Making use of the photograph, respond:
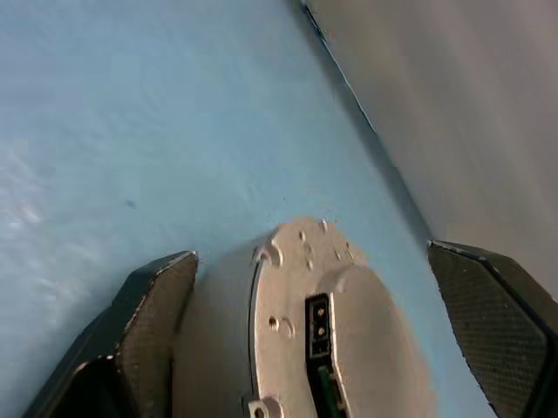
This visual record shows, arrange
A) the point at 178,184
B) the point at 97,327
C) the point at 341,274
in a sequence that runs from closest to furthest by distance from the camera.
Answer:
1. the point at 97,327
2. the point at 341,274
3. the point at 178,184

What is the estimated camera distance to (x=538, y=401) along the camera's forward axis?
0.201ft

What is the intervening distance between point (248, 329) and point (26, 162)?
0.079 m

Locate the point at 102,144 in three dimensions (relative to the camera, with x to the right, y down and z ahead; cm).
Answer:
(-5.9, -2.4, 11.3)

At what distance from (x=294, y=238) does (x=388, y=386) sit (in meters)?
0.047

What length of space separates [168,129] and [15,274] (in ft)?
0.255

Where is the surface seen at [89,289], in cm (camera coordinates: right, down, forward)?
(-5.2, 2.1, 9.2)

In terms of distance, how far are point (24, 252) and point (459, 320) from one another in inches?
4.40

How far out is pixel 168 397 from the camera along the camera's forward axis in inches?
3.03

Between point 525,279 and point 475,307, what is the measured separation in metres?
0.013

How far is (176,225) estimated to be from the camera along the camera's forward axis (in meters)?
0.122

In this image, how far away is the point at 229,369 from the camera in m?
0.072

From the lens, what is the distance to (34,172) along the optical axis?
0.311ft

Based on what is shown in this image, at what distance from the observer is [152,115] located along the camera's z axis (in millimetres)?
134

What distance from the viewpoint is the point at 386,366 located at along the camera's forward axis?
0.092 metres

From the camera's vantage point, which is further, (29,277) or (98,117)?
(98,117)

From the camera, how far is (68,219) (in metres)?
0.096

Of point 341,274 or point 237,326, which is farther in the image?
point 341,274

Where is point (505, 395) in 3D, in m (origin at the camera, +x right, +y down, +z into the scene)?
(0.046, 0.037, 0.070)

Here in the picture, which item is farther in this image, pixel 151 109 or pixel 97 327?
pixel 151 109

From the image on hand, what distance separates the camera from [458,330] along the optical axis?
90mm

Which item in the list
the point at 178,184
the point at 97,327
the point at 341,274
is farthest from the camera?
the point at 178,184
